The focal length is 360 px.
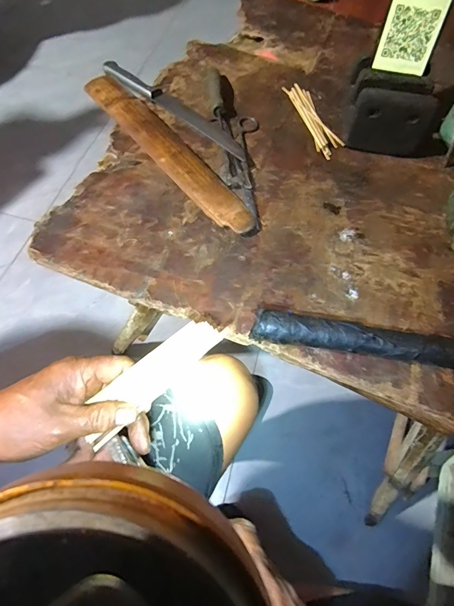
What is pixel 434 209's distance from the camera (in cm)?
49.0

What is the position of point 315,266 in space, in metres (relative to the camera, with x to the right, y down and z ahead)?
(0.106, -0.044, 0.437)

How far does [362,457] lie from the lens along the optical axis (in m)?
0.89

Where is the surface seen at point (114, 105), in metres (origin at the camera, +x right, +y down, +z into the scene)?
(-0.163, -0.285, 0.527)

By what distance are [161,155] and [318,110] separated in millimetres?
272

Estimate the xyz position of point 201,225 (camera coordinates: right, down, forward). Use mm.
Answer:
(-32, -97, 453)

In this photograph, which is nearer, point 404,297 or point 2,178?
point 404,297

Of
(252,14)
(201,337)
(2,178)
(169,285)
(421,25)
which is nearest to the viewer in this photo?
(201,337)

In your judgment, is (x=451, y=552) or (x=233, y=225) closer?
(x=233, y=225)

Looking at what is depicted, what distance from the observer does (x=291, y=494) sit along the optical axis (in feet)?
2.87

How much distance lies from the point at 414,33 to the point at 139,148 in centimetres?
39.9

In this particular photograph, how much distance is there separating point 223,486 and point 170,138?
2.499 ft

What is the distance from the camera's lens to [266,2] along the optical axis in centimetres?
69.9

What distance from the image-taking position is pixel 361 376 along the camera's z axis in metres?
0.38

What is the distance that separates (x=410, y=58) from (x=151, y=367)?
53.7 centimetres

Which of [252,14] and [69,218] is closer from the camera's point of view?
[69,218]

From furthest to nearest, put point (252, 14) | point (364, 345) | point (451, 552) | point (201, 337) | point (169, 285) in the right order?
1. point (252, 14)
2. point (451, 552)
3. point (169, 285)
4. point (364, 345)
5. point (201, 337)

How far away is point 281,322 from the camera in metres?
0.36

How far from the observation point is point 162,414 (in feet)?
1.42

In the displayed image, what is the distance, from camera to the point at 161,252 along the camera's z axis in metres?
0.43

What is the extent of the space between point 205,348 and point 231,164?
297 mm

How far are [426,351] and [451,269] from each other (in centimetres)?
14.5

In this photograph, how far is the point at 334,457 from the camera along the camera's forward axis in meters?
0.90
